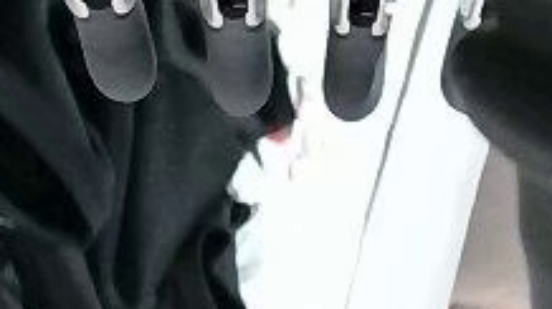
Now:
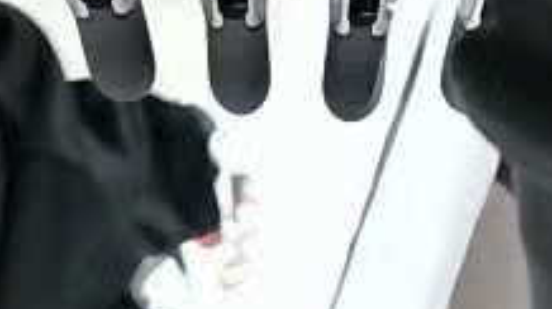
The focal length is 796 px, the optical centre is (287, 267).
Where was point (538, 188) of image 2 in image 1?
on the gripper
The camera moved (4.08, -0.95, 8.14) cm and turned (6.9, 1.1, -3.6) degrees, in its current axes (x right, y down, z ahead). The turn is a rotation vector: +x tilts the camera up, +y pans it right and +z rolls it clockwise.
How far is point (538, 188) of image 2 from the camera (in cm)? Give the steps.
In image 1: it moves with the camera, so can't triangulate
Depth ≈ 6.7 cm
